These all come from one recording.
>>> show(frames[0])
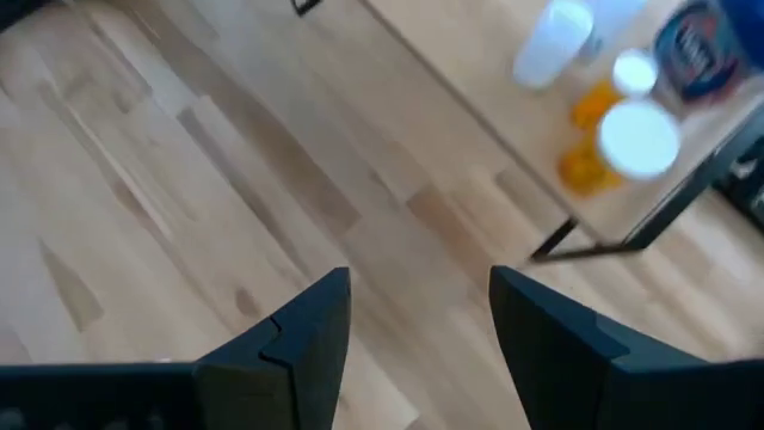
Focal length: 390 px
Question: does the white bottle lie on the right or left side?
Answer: right

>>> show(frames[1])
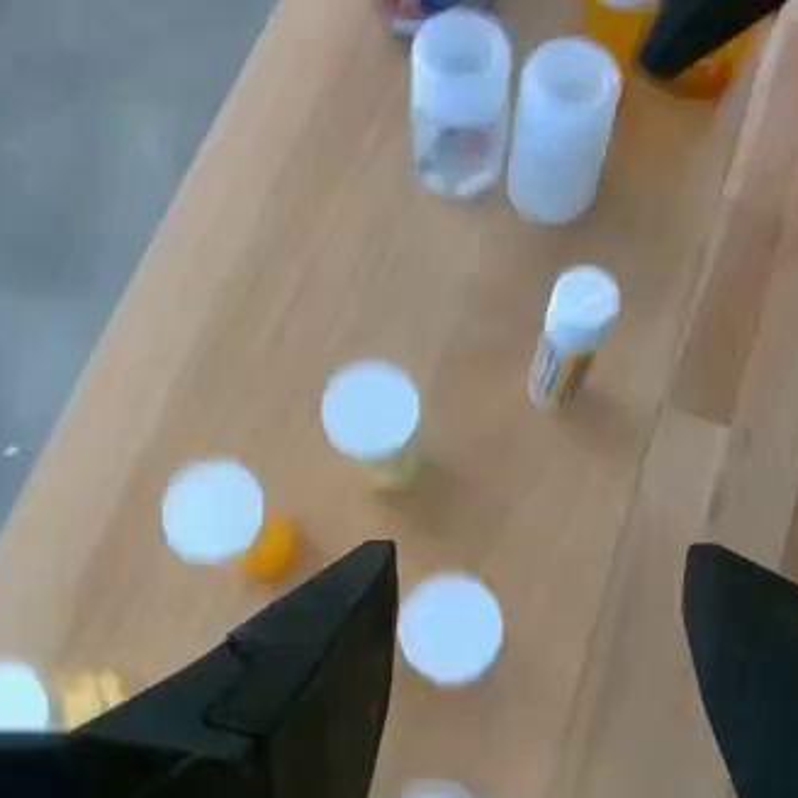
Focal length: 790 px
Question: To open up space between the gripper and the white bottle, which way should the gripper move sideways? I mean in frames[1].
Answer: left

